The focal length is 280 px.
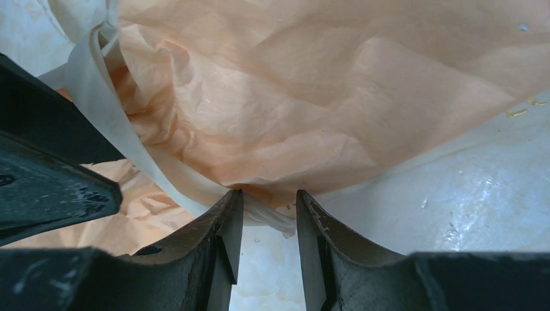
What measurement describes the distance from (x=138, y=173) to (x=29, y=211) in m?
0.066

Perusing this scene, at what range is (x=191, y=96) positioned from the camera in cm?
13.8

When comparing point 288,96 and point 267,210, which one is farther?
point 267,210

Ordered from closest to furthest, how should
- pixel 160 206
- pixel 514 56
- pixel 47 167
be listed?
pixel 47 167, pixel 514 56, pixel 160 206

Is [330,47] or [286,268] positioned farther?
[286,268]

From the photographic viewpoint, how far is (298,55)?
131 millimetres

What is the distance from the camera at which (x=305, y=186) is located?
0.146 m

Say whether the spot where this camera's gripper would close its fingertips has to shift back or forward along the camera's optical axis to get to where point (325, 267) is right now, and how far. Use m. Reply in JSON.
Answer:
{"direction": "back", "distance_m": 0.079}

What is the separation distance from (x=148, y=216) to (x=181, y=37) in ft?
0.350

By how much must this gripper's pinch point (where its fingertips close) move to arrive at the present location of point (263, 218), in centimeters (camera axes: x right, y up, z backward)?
(-0.3, -1.3, -0.7)

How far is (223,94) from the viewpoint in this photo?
13.5 cm

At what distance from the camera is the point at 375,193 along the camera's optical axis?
0.522 ft

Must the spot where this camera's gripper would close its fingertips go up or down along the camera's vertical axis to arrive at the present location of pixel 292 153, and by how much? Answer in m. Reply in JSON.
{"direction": "up", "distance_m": 0.022}

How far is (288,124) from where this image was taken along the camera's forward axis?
0.451ft

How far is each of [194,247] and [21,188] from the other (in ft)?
0.245

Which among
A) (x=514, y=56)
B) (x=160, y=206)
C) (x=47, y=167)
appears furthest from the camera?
(x=160, y=206)

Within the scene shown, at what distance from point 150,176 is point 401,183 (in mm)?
133

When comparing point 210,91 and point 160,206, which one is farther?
point 160,206

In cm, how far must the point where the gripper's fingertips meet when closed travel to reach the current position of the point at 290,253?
5.4

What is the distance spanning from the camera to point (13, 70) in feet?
0.437

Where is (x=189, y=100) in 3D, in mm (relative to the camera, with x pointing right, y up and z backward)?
(-42, 28, -139)

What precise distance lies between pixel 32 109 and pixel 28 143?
5.5 centimetres

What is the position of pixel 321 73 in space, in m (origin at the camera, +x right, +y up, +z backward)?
(0.022, 0.040, -0.133)

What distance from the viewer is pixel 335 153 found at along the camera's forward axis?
134mm

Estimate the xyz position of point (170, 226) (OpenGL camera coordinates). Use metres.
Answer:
(-0.064, -0.042, -0.171)

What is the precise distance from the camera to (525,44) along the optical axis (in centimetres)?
12.5
